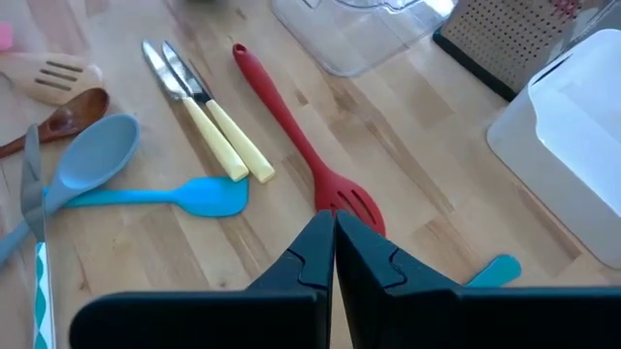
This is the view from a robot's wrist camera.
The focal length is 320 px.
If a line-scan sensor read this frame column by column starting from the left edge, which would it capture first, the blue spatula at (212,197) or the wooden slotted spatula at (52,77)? The wooden slotted spatula.
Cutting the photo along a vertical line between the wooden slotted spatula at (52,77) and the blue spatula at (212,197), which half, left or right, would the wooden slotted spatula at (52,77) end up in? Left.
